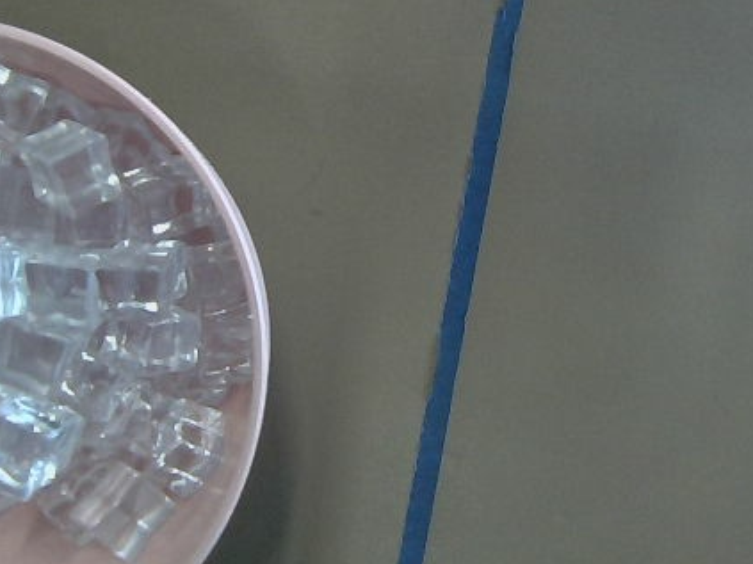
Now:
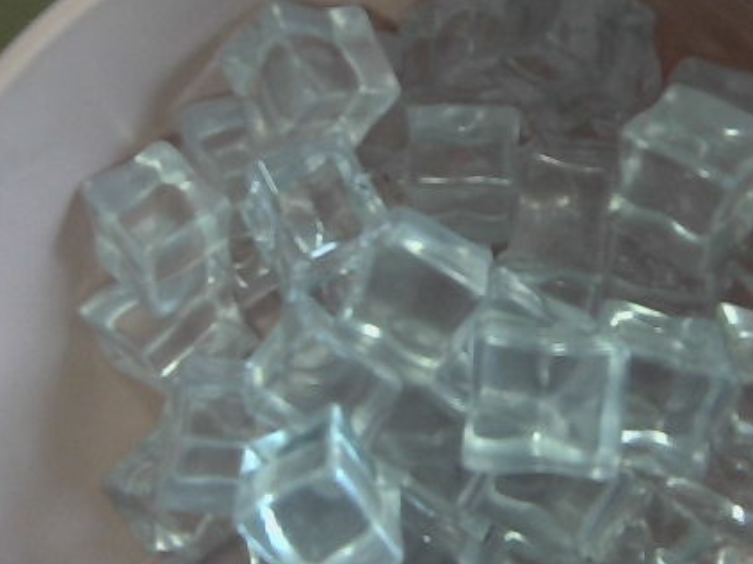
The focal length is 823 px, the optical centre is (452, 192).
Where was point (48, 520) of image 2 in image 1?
out of view
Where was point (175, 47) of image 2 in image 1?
out of view
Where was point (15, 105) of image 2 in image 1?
out of view
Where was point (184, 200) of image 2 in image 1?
out of view
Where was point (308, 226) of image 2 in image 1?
out of view
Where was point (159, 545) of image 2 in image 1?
out of view
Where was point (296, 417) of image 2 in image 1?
out of view
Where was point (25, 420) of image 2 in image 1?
out of view
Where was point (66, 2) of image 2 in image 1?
out of view
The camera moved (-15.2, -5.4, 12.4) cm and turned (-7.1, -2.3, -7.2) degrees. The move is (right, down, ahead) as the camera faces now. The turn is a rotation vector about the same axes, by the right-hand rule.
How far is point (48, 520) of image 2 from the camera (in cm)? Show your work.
In image 1: out of view, so can't triangulate
Depth by eye ≈ 16.6 cm
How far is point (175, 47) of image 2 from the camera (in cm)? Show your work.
In image 1: out of view, so can't triangulate
Depth by eye ≈ 14.2 cm
